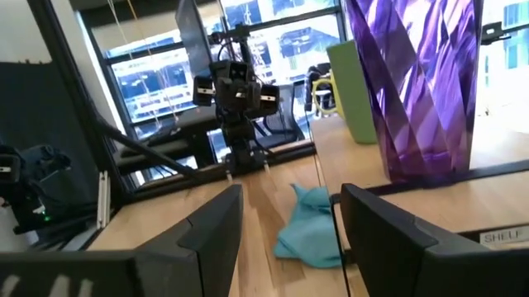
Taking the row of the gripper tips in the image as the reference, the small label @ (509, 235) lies below it.
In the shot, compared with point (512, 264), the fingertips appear higher.
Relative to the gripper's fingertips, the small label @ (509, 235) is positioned 0.123 m right, 0.042 m down and 0.026 m forward.
